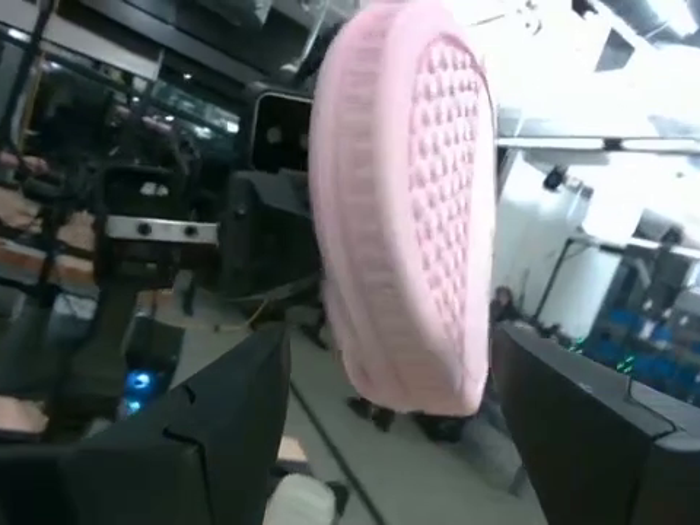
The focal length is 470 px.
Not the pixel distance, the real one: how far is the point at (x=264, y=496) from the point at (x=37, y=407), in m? About 0.804 meters, straight-line.
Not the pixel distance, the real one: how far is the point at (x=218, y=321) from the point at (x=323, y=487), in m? About 3.733 meters, straight-line.
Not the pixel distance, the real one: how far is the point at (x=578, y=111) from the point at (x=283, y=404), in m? About 4.363 meters, straight-line.
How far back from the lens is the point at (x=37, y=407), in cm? Approximately 72.3 centimeters.
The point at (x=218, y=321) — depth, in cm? The depth is 424.5 centimeters.
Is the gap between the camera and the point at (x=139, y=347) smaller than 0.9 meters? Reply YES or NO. NO
